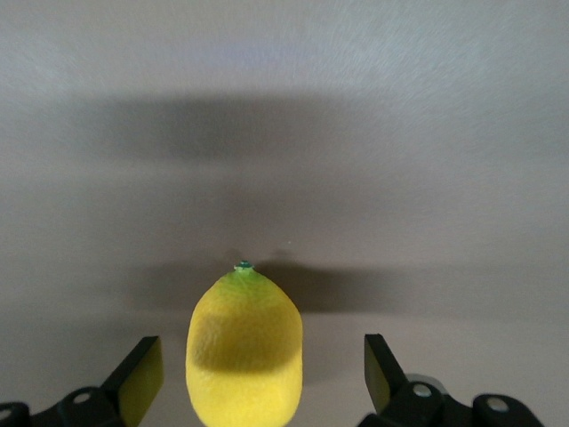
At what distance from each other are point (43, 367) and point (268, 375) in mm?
182

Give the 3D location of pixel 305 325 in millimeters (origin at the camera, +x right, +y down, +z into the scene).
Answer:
(11, 66, 205)

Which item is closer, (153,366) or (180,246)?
(153,366)

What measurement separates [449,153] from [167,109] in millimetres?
139

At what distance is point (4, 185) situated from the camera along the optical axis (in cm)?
18.9

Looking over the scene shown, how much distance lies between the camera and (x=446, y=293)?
191 millimetres

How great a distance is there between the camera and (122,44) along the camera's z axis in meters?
0.160

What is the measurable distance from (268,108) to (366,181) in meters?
0.060

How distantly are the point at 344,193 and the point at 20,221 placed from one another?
0.184 m

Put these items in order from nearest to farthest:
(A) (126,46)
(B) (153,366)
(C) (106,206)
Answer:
(B) (153,366), (A) (126,46), (C) (106,206)

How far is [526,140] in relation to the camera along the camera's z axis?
16.1 centimetres

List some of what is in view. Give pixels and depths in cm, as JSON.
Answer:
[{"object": "lemon", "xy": [244, 356], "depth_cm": 14.8}]

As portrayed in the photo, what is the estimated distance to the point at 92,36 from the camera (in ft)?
0.524

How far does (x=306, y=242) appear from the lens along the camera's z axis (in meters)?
0.187

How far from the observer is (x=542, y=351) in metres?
0.200

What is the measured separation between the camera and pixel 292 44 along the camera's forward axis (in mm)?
155

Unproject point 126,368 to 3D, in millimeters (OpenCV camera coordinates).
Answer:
(-56, 54, 120)

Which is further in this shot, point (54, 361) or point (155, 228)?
point (54, 361)
